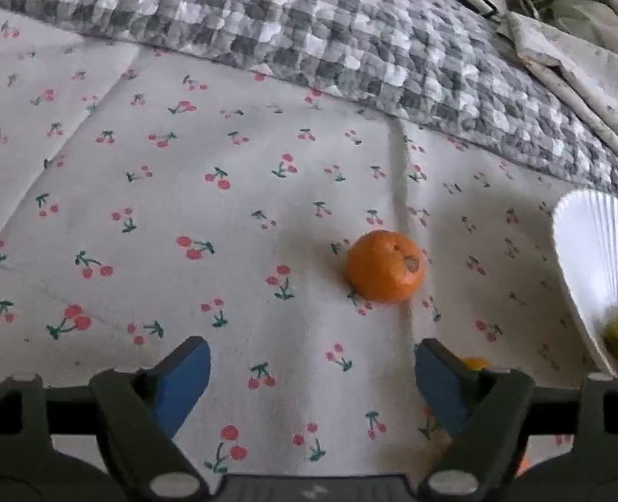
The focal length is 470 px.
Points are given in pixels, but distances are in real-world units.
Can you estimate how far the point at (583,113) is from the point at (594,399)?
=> 39.6 cm
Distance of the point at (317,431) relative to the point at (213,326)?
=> 5.9 cm
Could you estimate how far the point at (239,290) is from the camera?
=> 20.4 cm
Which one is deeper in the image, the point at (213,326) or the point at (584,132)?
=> the point at (584,132)
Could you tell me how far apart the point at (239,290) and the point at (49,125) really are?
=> 14.7 cm
